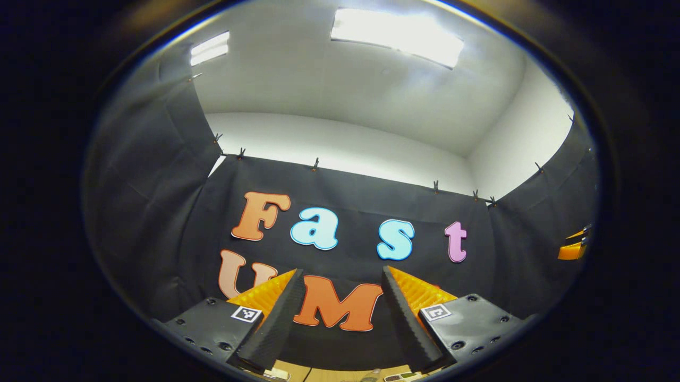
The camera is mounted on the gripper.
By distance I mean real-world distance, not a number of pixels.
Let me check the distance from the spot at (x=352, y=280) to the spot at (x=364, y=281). About 1.5 inches.
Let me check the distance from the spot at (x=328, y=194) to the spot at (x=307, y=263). About 10.9 inches.
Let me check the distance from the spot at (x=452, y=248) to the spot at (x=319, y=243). About 19.6 inches.
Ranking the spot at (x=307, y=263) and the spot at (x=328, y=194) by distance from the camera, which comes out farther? The spot at (x=328, y=194).
